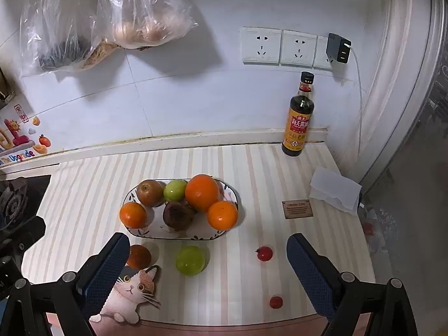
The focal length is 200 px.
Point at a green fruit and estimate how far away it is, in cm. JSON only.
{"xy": [190, 260], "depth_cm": 35.0}
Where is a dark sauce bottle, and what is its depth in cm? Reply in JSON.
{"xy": [298, 120], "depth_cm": 44.9}
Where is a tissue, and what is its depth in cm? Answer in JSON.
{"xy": [334, 188], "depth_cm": 43.9}
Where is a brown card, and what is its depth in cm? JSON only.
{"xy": [297, 209], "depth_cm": 44.5}
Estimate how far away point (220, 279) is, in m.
0.367
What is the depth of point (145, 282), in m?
0.369
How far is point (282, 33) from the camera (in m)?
0.329
